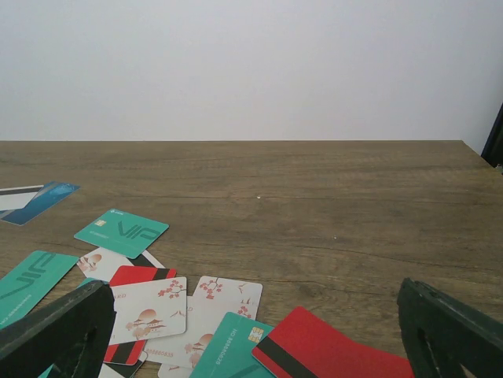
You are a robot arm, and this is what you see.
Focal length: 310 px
[request] Would a gripper nudging the teal card near 122,232 straight to the image's vertical midline push it left or right?
[reply] right
[request] If this scene were split into depth-ordered layers for compositing, would the layer for the red card near 302,346 sit below the layer for the teal card near 122,232?
[reply] no
[request] Cutting a taut straight cable from the camera to each object, which object, the red card near 302,346 or the teal card near 122,232, gets the shorter cable?
[reply] the red card
[request] If the camera pans steadily, which direction, left or right, keeps the teal card near 122,232 in view the longest?
[reply] left
